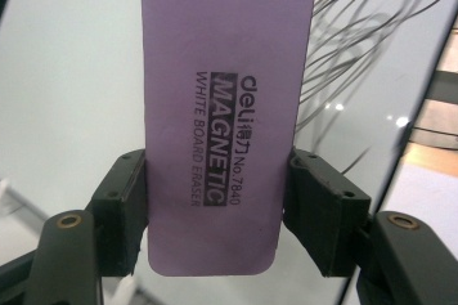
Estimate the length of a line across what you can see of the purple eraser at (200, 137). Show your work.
Actual size ≈ 4.6 cm
Edge pixels: (147, 137), (292, 137)
Apparent size = 292 - 147 = 145 px
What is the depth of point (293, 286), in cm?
14.4
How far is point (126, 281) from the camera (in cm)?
18.2
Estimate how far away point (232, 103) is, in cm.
8.5
